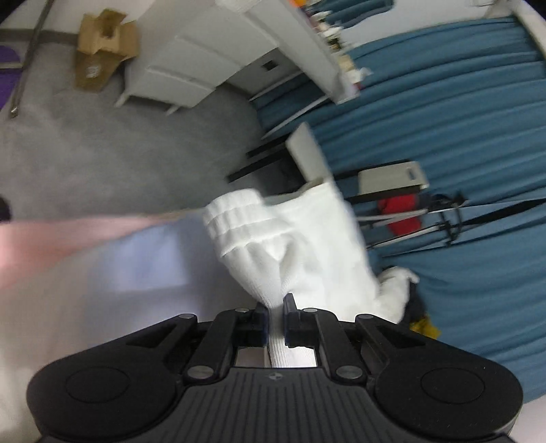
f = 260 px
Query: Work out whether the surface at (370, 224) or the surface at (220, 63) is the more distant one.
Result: surface at (370, 224)
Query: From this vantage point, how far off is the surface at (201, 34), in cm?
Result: 67.7
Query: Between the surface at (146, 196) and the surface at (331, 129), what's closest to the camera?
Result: surface at (146, 196)
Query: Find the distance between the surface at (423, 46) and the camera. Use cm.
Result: 120.7
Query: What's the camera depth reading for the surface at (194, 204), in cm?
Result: 113.7
